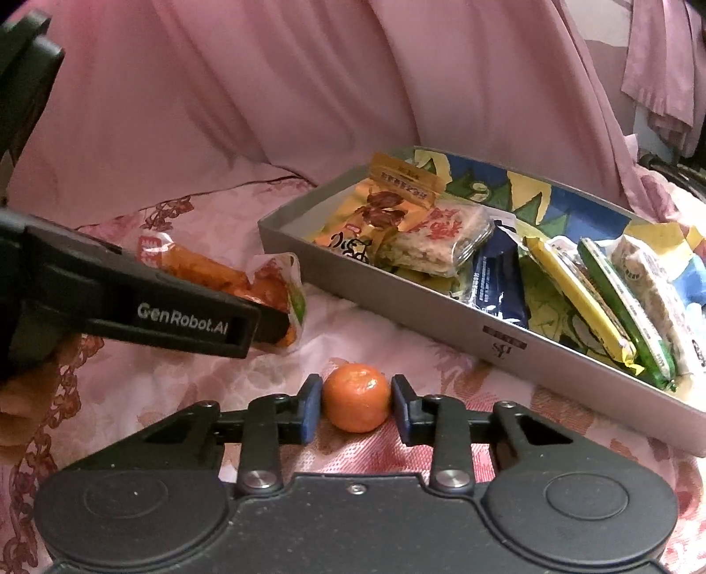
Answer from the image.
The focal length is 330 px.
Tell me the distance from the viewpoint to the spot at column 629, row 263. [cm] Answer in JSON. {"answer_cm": 17.0}
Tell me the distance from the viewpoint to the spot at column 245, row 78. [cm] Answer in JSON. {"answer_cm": 32.4}
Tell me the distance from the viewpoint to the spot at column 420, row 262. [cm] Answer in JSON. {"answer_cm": 20.1}
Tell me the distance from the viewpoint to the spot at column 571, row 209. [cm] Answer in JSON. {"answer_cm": 28.6}
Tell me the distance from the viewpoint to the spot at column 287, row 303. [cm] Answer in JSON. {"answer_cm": 17.3}
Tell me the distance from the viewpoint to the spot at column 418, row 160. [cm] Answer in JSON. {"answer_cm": 36.9}
